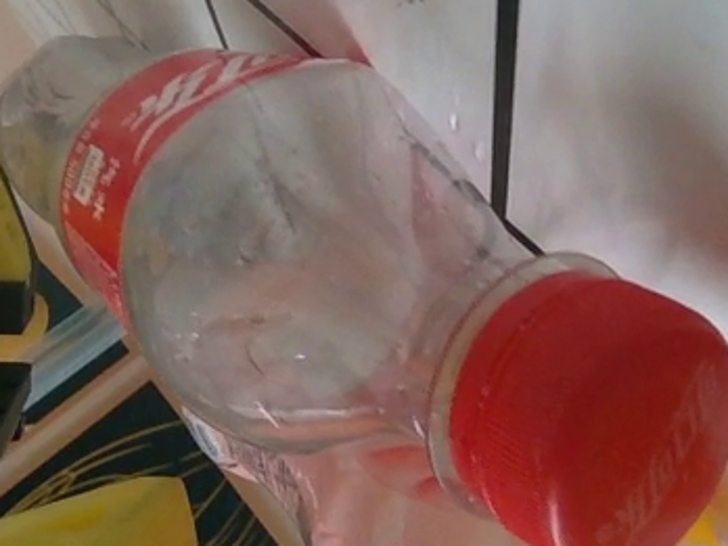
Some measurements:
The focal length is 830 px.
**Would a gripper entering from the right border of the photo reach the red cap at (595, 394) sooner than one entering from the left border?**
yes

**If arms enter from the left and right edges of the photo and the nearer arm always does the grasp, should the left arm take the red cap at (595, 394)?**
no

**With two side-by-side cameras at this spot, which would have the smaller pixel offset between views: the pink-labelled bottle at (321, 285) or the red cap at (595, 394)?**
the pink-labelled bottle

